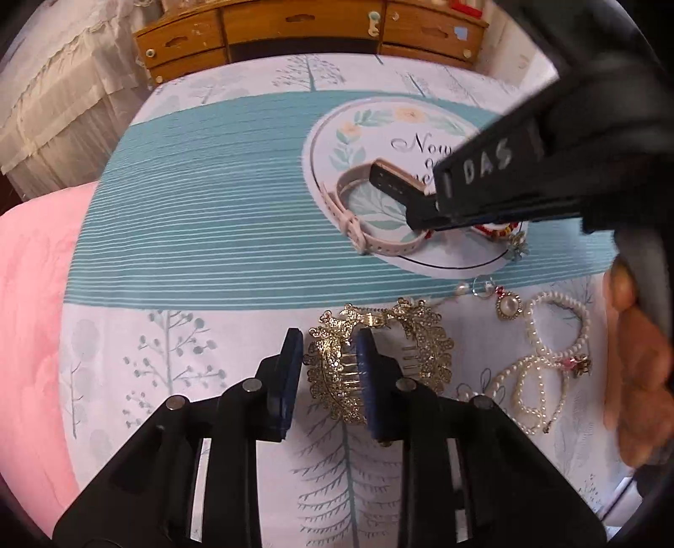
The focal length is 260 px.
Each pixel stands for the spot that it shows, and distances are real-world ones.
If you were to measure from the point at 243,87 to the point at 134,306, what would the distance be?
0.263 m

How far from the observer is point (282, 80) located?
0.247 meters

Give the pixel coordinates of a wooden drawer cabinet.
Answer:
(294, 25)

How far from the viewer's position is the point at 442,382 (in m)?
0.126

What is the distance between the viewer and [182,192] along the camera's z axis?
0.177 m

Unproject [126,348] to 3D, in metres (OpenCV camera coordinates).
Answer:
(-0.138, 0.057, 0.128)

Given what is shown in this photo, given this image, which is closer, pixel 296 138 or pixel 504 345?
pixel 504 345

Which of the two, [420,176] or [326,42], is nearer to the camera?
[420,176]

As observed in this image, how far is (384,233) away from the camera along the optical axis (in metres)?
0.165

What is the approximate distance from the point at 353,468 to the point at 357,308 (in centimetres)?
9.3

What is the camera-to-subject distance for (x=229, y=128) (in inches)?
8.20

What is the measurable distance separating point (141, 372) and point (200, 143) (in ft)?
0.654

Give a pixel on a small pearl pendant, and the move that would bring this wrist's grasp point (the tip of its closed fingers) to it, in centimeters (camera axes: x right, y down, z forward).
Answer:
(509, 305), offset (12.3, -0.7, 1.4)

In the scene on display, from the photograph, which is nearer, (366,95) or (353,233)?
(353,233)

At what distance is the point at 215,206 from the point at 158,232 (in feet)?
0.162

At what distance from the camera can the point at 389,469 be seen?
0.107 meters

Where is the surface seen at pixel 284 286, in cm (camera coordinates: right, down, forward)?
(-2.6, 1.3, 15.0)

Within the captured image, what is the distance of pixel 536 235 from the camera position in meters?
0.170

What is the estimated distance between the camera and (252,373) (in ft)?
0.423
